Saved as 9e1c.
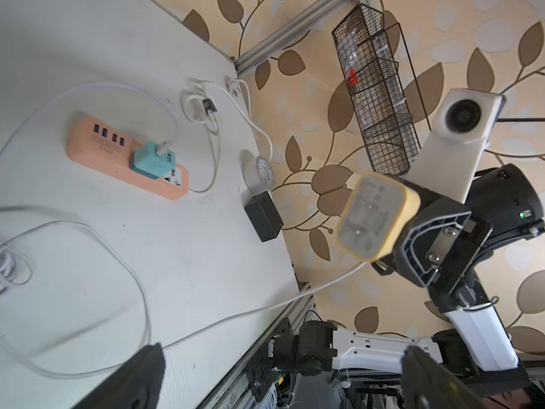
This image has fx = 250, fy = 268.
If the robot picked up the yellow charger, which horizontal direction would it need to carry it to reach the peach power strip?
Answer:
left
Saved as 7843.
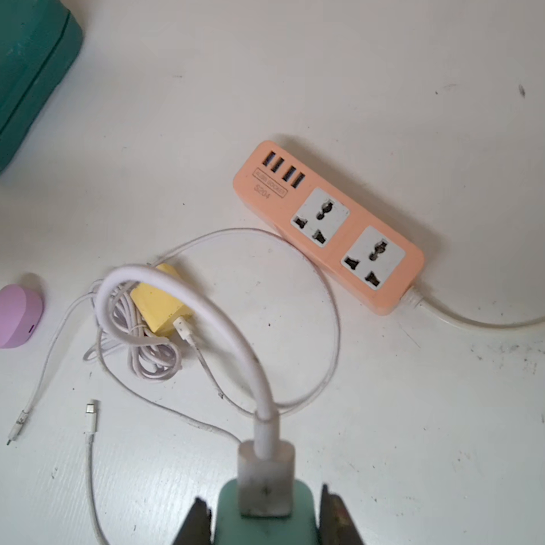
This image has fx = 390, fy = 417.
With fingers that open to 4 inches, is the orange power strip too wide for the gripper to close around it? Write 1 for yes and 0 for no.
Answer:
0
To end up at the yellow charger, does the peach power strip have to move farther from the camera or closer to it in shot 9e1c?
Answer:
closer
